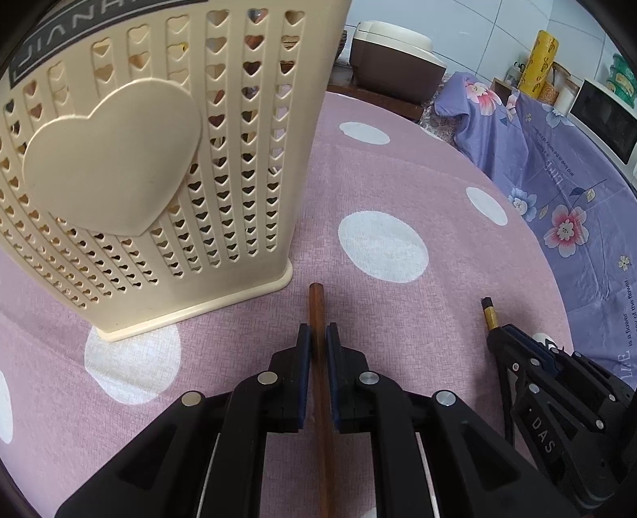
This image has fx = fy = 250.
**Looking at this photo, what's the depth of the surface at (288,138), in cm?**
6.8

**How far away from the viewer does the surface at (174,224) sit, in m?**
0.075

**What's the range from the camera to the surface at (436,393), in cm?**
6.6

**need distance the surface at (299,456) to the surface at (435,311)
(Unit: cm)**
12.2

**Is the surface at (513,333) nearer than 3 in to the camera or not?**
No

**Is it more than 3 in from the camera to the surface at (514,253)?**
Yes

